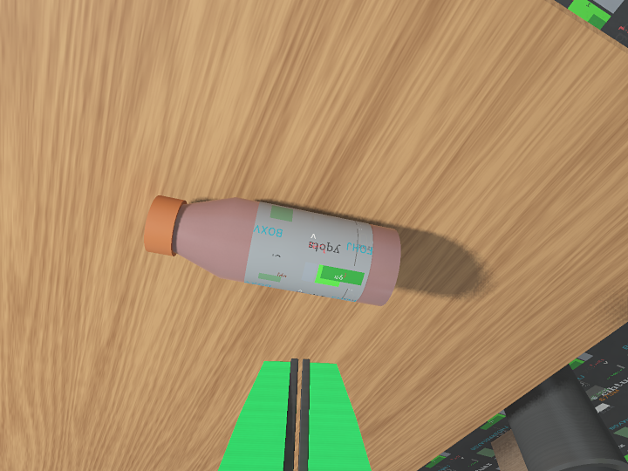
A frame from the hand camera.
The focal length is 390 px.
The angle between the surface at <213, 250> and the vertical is 65°.
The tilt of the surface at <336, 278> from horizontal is 10°.
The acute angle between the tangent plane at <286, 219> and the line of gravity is 10°.
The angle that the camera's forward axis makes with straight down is 37°.
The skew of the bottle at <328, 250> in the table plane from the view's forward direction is 78°.
